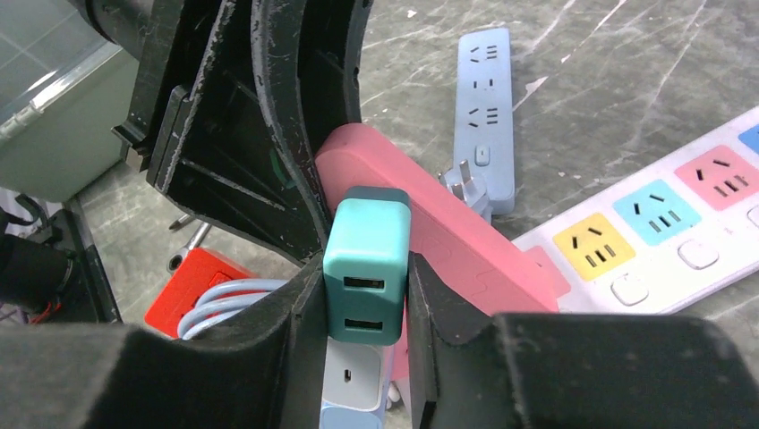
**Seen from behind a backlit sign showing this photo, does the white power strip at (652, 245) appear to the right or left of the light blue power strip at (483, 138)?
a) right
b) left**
b)

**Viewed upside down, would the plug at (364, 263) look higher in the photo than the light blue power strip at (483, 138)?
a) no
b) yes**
b)

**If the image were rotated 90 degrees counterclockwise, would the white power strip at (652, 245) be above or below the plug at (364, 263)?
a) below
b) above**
b)

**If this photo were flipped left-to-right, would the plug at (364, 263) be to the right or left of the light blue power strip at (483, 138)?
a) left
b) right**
b)

